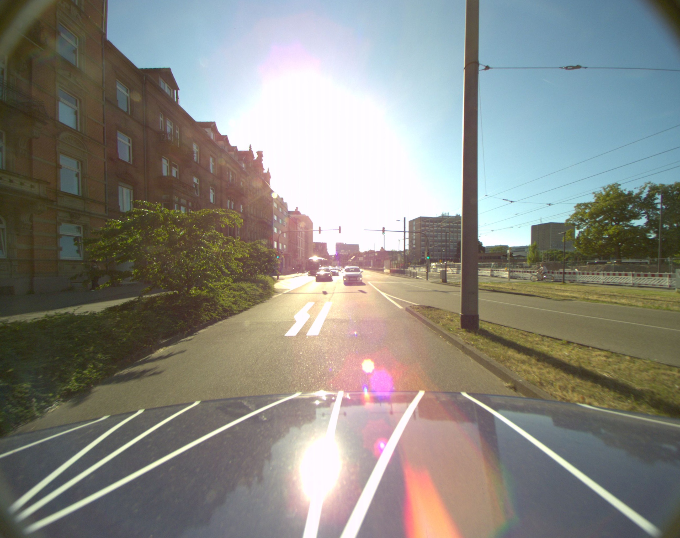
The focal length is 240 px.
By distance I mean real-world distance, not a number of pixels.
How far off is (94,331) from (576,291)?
21241mm

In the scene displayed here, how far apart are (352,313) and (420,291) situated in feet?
21.9

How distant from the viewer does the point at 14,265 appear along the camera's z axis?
11.1 m

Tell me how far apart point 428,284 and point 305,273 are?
27.0m

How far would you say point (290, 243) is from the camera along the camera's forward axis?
6602 cm

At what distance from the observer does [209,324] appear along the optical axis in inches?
263

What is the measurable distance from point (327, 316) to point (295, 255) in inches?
2450

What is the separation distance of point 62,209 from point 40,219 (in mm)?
1032

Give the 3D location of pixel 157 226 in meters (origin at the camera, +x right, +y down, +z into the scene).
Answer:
(-5.13, -1.26, 6.65)

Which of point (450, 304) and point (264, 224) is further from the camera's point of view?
point (264, 224)

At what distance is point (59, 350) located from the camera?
3405mm

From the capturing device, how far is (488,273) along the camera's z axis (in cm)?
3561

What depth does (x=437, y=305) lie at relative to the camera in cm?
903

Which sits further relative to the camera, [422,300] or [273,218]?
[273,218]

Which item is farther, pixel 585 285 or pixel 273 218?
pixel 273 218

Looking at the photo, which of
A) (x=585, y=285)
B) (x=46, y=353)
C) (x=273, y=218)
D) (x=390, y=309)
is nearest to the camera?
(x=46, y=353)

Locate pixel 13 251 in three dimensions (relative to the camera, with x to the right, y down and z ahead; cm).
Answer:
(-1522, -92, 1109)

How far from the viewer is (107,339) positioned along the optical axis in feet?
12.8

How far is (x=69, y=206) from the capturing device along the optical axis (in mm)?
13186

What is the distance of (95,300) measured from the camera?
10747mm

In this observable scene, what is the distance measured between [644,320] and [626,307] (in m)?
3.01

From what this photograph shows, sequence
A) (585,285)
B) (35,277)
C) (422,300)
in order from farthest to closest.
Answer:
(585,285) > (35,277) > (422,300)

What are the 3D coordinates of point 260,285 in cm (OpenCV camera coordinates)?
(-423, 73, 1256)
